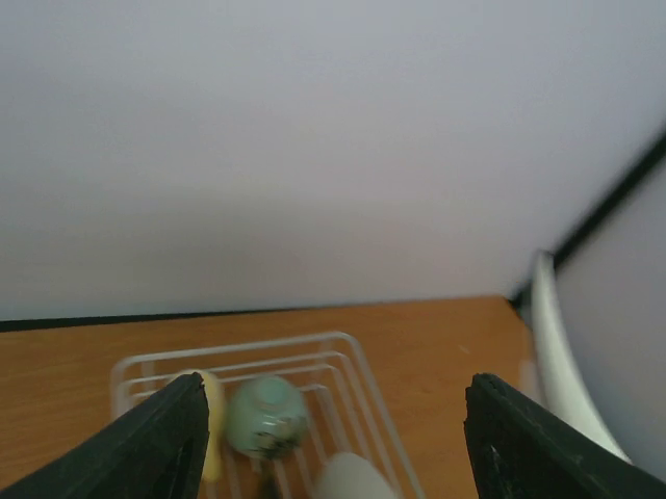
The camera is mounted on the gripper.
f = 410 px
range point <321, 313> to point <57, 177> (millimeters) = 466
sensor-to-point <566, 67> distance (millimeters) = 549
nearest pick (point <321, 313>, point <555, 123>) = point <555, 123>
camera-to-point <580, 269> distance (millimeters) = 877
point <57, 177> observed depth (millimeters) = 457
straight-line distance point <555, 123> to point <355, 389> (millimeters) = 521
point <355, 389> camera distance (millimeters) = 661
